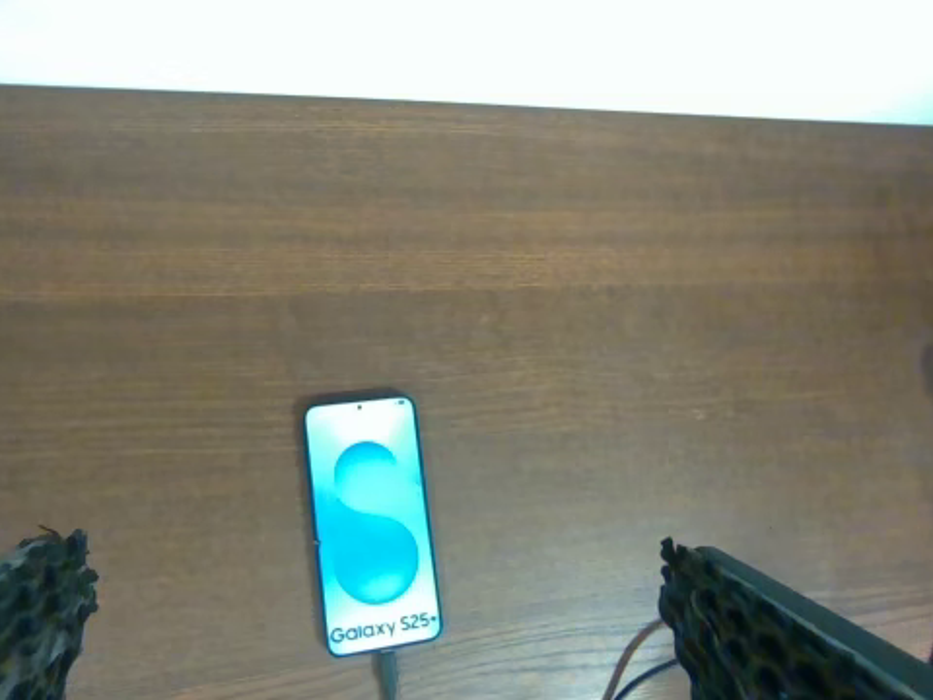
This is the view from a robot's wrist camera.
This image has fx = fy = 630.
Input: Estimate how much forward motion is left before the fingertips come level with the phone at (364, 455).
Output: 0.270 metres
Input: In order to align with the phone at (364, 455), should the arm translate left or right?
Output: left
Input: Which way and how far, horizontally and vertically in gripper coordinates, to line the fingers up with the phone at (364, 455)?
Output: left 0.017 metres and down 0.171 metres
